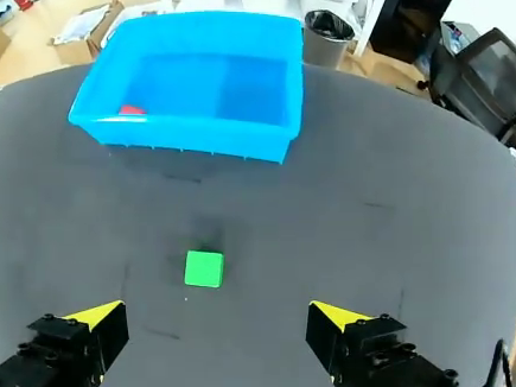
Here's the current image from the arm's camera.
How wide must the gripper open to fit around the green cube near (203, 272)? Reply in plain English.
=> The green cube near (203, 272) is roughly 31 millimeters across.
How far away does the blue plastic box near (209, 82) sit from the point where this was shot? Reply in plain English.
=> The depth of the blue plastic box near (209, 82) is 274 millimeters.
